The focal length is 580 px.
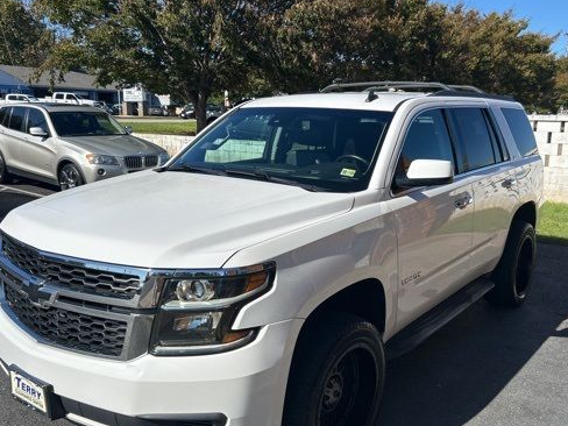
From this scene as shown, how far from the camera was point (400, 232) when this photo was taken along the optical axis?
3.32 m

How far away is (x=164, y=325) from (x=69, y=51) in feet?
46.5

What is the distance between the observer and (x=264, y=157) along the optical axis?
398 centimetres

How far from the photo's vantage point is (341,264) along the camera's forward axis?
281cm

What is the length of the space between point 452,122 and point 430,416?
6.87ft

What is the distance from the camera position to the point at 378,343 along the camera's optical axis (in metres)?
3.07

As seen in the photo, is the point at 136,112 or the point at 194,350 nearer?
the point at 194,350

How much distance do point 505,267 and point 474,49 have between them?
65.7ft

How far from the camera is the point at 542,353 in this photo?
4.57m

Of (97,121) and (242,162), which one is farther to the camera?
(97,121)

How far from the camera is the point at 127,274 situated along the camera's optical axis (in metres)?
2.39

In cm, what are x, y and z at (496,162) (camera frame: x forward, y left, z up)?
(496, -181, 43)

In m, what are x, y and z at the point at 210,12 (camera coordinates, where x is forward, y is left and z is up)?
(13.19, 1.64, 4.47)

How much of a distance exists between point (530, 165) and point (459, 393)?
2729 mm

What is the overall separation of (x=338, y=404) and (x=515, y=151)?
3.38m

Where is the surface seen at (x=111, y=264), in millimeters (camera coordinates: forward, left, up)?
(2423, 711, -214)

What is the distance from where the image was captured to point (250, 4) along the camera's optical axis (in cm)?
1347

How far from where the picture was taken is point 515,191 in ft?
17.0

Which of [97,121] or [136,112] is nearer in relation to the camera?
[97,121]

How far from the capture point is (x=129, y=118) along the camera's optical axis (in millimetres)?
57609

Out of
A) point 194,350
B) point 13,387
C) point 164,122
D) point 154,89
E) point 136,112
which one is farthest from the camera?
point 136,112

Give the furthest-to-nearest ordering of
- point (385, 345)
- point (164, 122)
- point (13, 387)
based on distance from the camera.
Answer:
point (164, 122)
point (385, 345)
point (13, 387)

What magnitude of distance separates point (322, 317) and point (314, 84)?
12.8m
